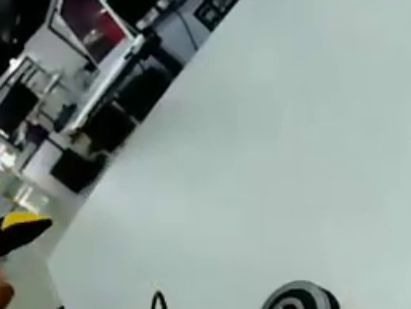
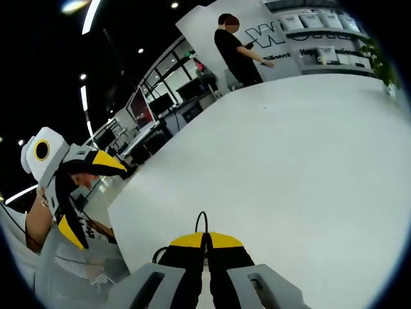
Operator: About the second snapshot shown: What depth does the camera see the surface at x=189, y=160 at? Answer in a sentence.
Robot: The depth of the surface at x=189, y=160 is 384 mm.
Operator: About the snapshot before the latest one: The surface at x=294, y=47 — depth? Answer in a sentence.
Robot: Measured from the camera, the surface at x=294, y=47 is 403 mm away.
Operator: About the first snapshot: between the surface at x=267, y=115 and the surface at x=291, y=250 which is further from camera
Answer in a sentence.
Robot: As for the surface at x=267, y=115 and the surface at x=291, y=250, the farther away is the surface at x=267, y=115.
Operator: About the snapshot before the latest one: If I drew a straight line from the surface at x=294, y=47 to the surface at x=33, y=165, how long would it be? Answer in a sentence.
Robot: The distance separating the surface at x=294, y=47 and the surface at x=33, y=165 is roughly 3771 mm.
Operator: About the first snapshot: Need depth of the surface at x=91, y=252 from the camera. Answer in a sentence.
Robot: The camera sees the surface at x=91, y=252 at a depth of 427 mm.
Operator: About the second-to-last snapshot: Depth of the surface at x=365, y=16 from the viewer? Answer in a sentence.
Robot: Seen from the camera, the surface at x=365, y=16 lies at a depth of 325 mm.
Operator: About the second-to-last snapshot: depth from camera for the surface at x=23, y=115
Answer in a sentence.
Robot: Looking through the camera, the surface at x=23, y=115 is about 3261 mm away.
